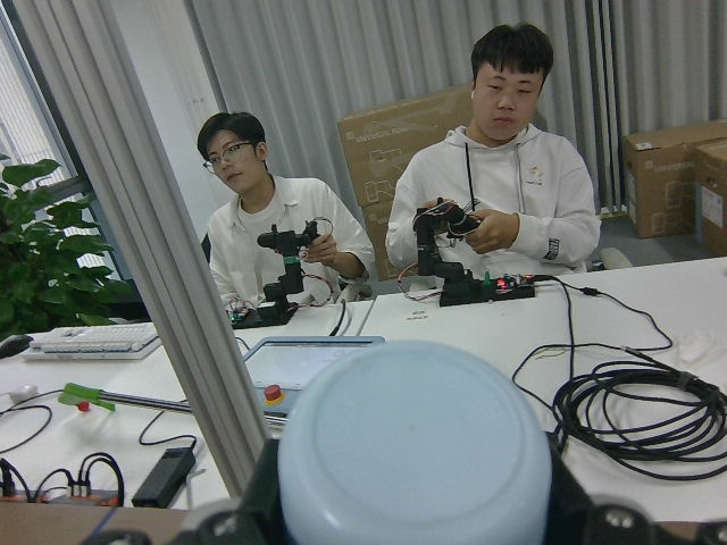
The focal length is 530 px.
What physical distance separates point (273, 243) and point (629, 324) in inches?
29.22

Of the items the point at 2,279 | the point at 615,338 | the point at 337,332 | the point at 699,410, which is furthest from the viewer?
the point at 2,279

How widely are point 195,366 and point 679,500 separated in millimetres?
546

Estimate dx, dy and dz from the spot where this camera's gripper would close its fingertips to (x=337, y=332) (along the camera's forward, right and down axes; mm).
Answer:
(975, -72, 71)

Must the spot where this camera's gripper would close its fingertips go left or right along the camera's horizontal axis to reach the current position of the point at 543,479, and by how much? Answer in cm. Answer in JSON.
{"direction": "right", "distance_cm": 2.6}

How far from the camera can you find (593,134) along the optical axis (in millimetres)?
3017

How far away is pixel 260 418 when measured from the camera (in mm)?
535

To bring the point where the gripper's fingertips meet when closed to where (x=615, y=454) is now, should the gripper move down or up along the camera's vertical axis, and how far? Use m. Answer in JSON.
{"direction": "down", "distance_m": 0.169}

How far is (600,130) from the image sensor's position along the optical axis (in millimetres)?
3001

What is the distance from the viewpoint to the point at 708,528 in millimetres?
102

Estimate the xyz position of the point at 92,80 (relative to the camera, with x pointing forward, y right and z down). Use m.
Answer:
(0.401, -0.208, -0.147)

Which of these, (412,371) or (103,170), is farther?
(103,170)

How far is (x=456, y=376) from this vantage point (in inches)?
5.22

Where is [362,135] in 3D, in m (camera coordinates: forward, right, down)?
(2.831, -0.016, -0.734)

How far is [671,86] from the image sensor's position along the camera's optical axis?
9.383 ft

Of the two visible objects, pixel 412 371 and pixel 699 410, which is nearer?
pixel 412 371

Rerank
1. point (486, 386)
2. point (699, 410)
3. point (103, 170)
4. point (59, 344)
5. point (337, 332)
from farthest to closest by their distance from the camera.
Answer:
point (59, 344) → point (337, 332) → point (699, 410) → point (103, 170) → point (486, 386)

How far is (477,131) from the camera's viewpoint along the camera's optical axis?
1.43 m

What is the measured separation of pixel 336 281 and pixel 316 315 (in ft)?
1.24

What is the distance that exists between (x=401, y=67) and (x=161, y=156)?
9.499ft

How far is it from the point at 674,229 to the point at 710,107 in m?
0.74

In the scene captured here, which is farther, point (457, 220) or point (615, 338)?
point (457, 220)

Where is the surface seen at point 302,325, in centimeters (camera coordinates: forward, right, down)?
(120.1, -14.4, 12.0)

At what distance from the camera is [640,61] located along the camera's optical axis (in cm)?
284.3

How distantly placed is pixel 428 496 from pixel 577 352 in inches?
33.12

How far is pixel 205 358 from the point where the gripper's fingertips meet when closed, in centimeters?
37.4

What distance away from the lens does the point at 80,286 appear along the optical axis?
2.77 metres
